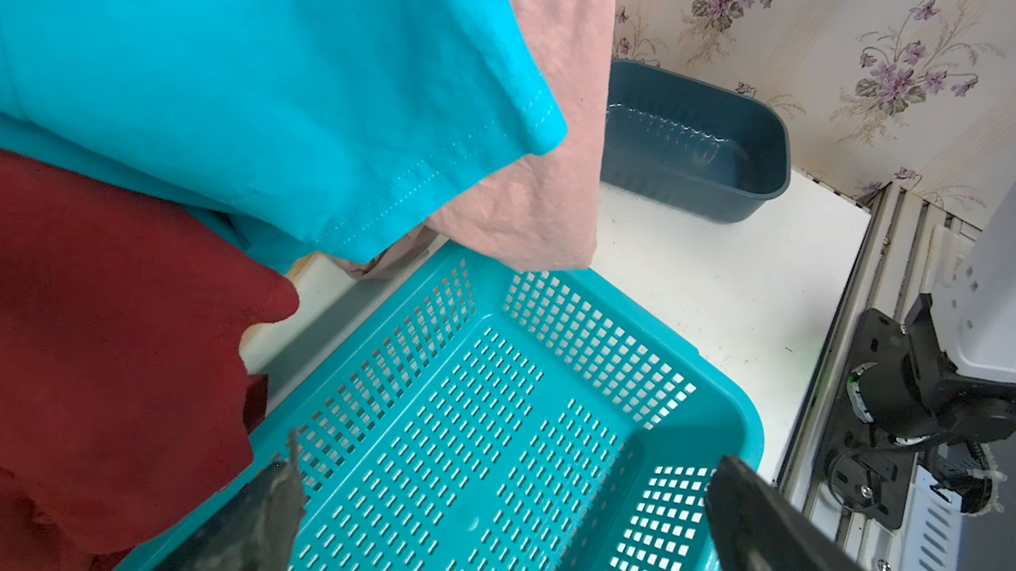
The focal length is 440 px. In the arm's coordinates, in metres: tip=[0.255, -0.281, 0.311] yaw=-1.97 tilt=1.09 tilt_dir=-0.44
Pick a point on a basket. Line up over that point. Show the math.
Basket: at (516, 426)
Spot straight below the gripper: (476, 543)
Error right in the picture ≈ 0.032 m
Error up in the picture ≈ 0.081 m
Picture right, in the arm's axes = (cos(yaw), sin(yaw)) = (cos(-1.97), sin(-1.97)) = (-0.389, -0.921)
Picture up, in the arm's axes = (-sin(yaw), cos(yaw)) = (0.921, -0.389)
Move = error right · picture right + error up · picture up = 0.032 · (-0.389, -0.921) + 0.081 · (0.921, -0.389) = (0.062, -0.061) m
Target = tip + move = (0.255, -0.281) + (0.062, -0.061) = (0.317, -0.342) m
Distance to move = √(0.062² + (-0.061)²) = 0.087 m
Lined up before moving (within 0.02 m)? 0.087 ≥ 0.02, so no
